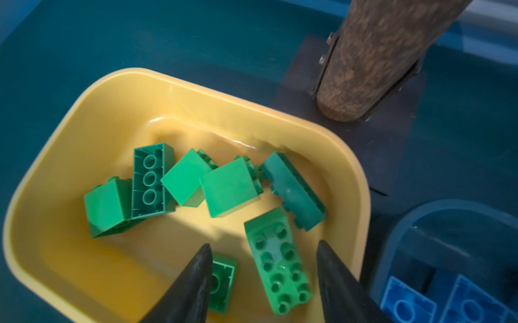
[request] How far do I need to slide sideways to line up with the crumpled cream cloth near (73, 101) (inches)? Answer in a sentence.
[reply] I can't spot any crumpled cream cloth.
[request] In gripper-forward terms, how far away is the oblong green lego near (277, 265) from the tips (inches)? Tell me briefly.
[reply] 0.6 in more.
[request] Looking at this frame, how far are the fingertips from the yellow-orange tub near (194, 101) (inches)? Tell me briefly.
[reply] Around 5.1 in to the yellow-orange tub near (194, 101).
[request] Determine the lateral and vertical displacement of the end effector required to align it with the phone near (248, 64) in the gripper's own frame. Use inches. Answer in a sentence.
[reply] I can't find the phone in this picture.
